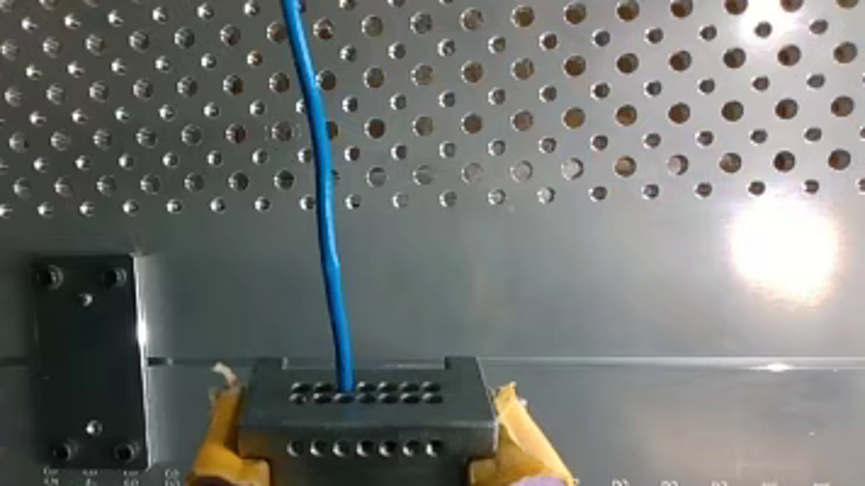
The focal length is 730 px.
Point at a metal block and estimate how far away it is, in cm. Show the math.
Pixel: (86, 373)
Edges: (81, 258), (95, 467)
Size in pixels = √((95 - 81)² + (467 - 258)²) = 209 px
True size ≈ 9.6 cm
Distance from the camera = focal length × true size / size in pixels = 730 × 9.6 / 209 = 33.5 cm
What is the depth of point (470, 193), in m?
0.304
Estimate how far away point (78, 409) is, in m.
0.337
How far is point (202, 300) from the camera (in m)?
0.326
